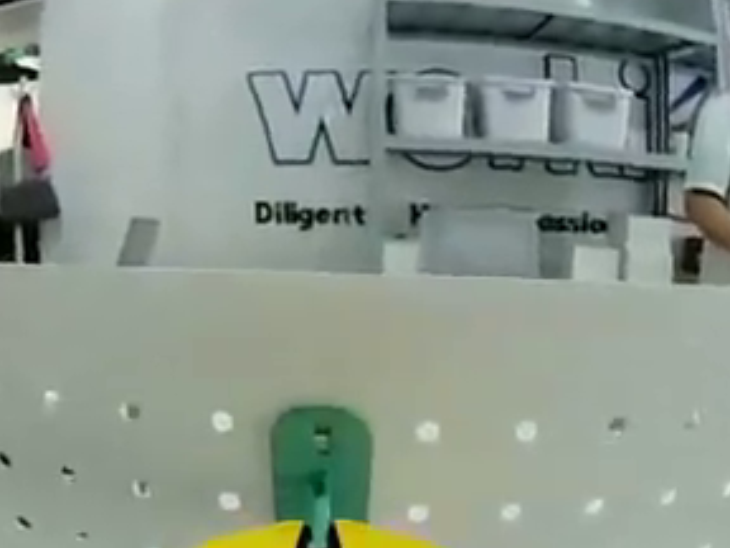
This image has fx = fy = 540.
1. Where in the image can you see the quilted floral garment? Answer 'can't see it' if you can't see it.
can't see it
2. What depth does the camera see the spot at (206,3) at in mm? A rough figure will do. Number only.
2343
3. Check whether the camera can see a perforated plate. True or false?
True
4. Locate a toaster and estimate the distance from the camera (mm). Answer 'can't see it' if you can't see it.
can't see it
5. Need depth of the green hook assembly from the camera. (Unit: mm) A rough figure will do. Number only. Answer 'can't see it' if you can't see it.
130
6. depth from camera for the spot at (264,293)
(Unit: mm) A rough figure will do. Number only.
124
